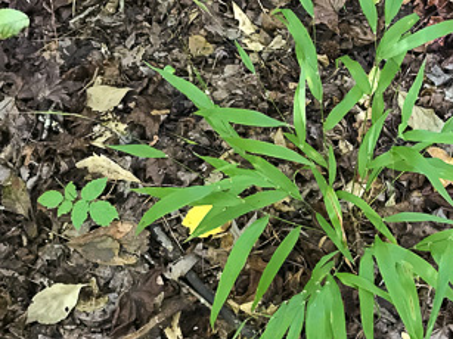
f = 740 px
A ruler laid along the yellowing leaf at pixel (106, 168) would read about 9.0 cm.
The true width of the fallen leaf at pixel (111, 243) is 5.6 cm.
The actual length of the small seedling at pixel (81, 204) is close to 10.7 cm.
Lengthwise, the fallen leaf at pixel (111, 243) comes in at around 10.5 cm.
